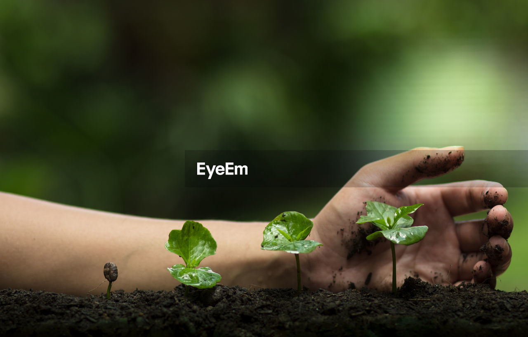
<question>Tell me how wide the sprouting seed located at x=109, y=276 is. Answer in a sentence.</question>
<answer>I'd say 8 millimeters.</answer>
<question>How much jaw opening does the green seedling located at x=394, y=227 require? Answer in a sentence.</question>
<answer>It measures about 44 millimeters.</answer>
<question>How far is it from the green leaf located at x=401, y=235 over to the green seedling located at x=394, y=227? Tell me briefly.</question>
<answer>About 23 millimeters, straight-line.</answer>
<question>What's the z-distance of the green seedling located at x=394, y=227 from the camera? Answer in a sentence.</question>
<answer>It's about 277 millimeters away.</answer>
